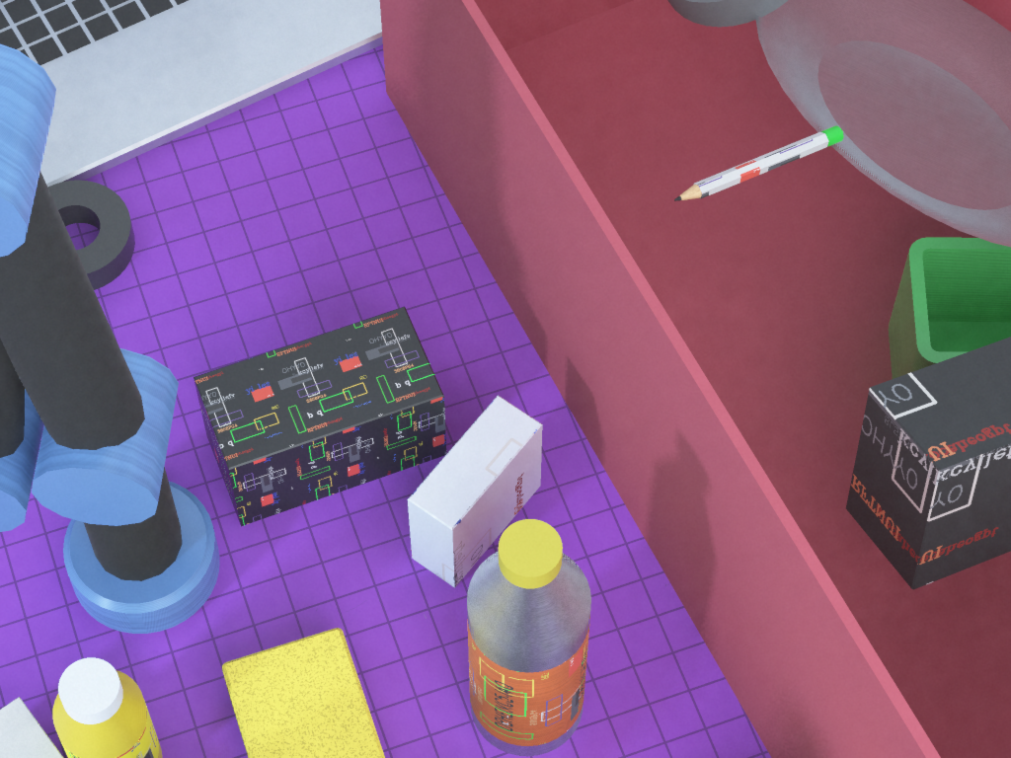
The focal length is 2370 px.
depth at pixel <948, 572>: 4 feet.
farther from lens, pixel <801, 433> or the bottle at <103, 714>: Pixel <801, 433>.
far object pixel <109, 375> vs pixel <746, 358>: Pixel <746, 358>.
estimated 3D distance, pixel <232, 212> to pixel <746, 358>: 1 foot.
